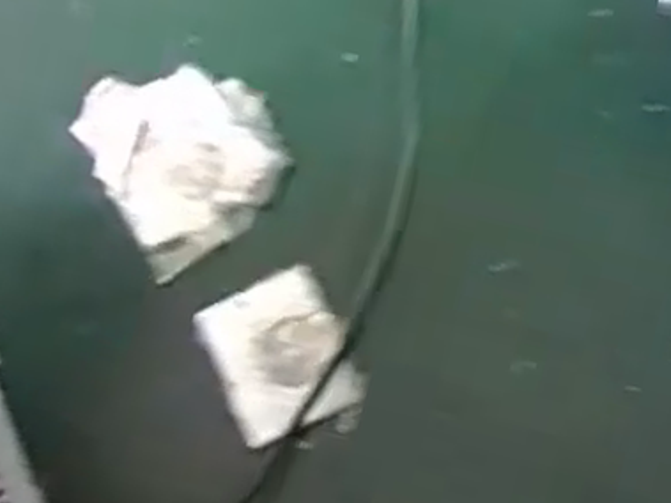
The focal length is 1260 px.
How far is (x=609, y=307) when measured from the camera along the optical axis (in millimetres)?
384

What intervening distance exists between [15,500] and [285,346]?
0.296 feet

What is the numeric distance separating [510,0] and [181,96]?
0.366 feet

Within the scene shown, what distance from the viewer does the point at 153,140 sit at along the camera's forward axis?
0.408 m

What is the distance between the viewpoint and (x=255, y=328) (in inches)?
15.36

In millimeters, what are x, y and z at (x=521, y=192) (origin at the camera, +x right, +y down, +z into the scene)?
(59, -19, 399)

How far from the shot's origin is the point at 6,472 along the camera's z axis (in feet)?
1.272

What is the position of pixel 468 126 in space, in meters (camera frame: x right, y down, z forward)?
(0.043, -0.040, 0.405)

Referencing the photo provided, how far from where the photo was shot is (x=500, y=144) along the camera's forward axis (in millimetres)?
402

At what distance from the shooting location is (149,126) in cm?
41.1

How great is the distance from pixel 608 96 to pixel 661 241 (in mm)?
51

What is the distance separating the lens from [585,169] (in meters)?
0.396

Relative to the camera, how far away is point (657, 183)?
0.390 metres

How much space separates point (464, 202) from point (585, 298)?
4.9 centimetres

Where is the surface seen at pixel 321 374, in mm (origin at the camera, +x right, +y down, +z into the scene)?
(-4, 37, 384)

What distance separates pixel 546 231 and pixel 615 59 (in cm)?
6.2

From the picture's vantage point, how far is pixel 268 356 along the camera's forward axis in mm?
387

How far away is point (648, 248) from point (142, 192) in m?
0.160
